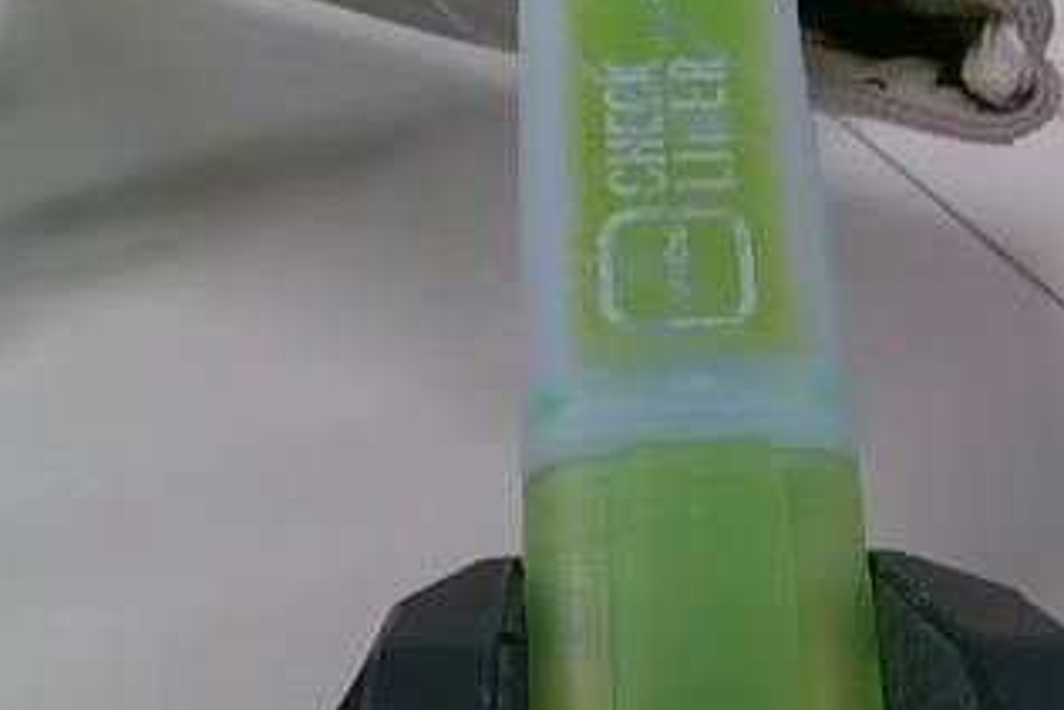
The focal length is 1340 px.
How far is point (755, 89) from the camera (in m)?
0.109
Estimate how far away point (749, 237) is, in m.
0.101
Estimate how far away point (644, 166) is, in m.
0.105
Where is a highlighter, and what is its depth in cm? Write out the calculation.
Pixel: (685, 334)
Edge pixels: (531, 372), (841, 365)
Size in pixels = √((841 − 531)² + (372 − 365)²) = 310 px
True size ≈ 2.3 cm
Distance = focal length × true size ÷ size in pixels = 1340 × 2.3 ÷ 310 = 9.9 cm
